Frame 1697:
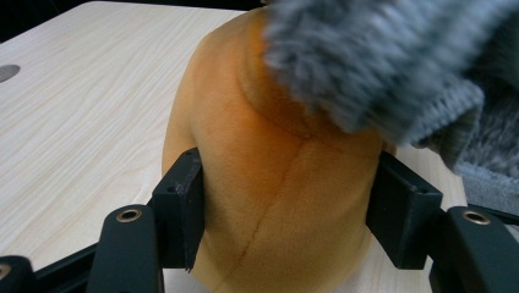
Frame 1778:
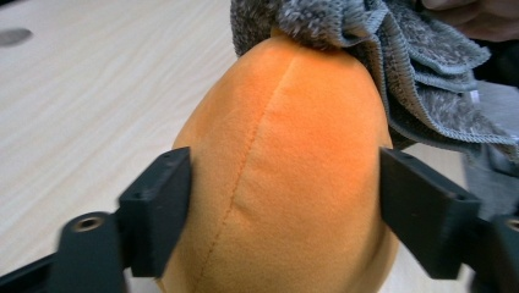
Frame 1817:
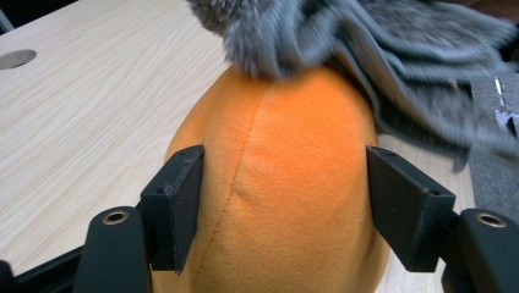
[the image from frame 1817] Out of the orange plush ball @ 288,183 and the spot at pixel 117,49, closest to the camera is the orange plush ball @ 288,183.
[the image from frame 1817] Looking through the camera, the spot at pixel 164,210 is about 2.7 inches away.
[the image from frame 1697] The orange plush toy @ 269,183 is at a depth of 2.9 inches.
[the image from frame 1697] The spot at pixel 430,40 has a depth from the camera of 2.2 inches.
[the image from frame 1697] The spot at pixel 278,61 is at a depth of 2.6 inches.
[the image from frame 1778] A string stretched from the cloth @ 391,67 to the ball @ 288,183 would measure 3.5 inches.
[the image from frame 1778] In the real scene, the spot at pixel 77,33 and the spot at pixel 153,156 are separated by 9.8 inches, point to point.
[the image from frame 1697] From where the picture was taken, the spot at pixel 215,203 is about 3.2 inches away.
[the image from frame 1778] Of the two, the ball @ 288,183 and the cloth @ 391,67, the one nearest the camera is the ball.
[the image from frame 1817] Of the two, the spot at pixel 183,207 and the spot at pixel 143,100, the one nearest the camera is the spot at pixel 183,207.
